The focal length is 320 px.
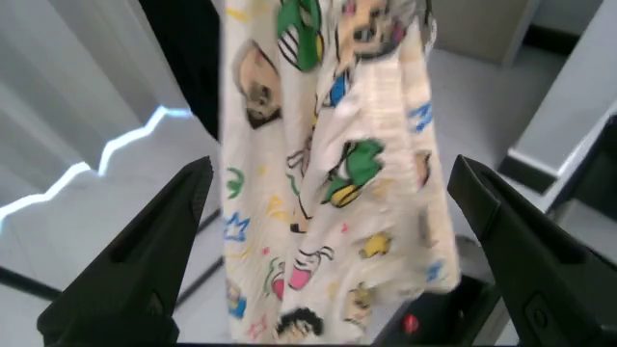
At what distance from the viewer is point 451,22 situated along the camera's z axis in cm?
136.0

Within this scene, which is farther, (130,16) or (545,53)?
(545,53)

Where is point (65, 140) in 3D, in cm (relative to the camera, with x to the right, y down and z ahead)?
(-81.3, -12.3, 105.0)

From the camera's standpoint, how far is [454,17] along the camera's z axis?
1.342m

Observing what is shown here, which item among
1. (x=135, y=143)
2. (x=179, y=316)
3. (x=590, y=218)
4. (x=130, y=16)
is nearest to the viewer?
(x=590, y=218)

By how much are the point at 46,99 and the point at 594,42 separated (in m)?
1.431

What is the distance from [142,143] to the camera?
1.221 meters

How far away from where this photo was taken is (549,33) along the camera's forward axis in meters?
1.304

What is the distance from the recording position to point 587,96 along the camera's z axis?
0.701 metres

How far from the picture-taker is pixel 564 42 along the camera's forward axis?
129.0 cm

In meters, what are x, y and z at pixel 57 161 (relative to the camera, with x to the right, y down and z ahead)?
(-0.852, -0.052, 1.067)

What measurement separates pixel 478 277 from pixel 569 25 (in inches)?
50.05

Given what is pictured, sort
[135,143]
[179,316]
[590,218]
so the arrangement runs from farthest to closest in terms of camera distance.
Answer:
1. [135,143]
2. [179,316]
3. [590,218]

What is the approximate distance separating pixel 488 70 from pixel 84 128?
62.21 inches

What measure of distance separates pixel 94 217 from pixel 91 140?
0.926ft

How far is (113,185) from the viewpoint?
3.655 ft

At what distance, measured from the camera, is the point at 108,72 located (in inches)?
41.04

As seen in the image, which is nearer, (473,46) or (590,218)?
(590,218)

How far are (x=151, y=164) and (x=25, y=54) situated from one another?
468 mm

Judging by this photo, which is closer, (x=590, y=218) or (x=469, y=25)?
(x=590, y=218)

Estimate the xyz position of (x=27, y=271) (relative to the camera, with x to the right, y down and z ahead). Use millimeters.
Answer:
(-852, 291, 954)

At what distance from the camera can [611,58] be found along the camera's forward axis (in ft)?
2.077

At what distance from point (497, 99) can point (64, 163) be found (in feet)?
5.282
